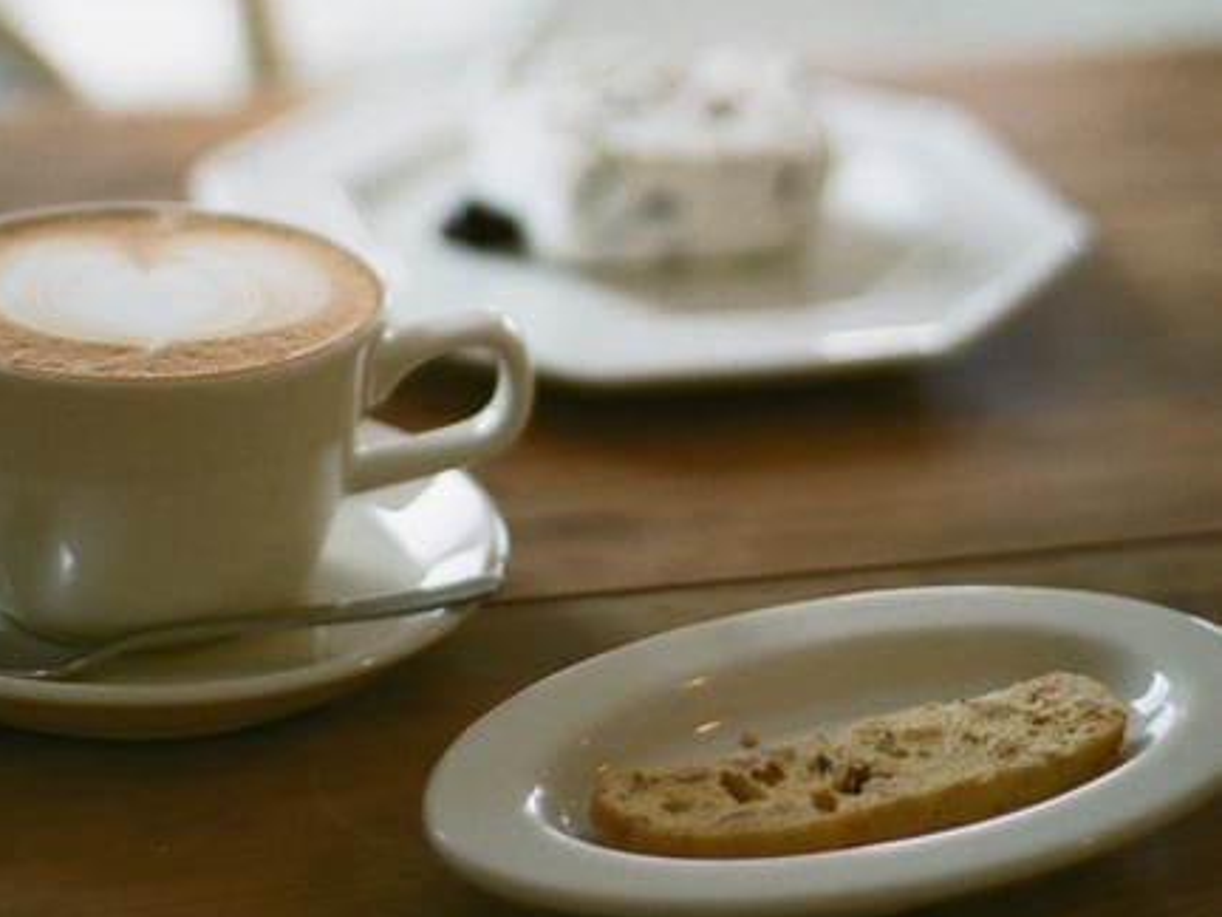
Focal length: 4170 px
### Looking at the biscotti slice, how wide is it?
2.2 centimetres.

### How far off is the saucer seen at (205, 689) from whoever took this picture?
78.6 centimetres.

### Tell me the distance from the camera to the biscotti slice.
76.7 centimetres.

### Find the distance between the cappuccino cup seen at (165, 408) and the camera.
78.8 centimetres.

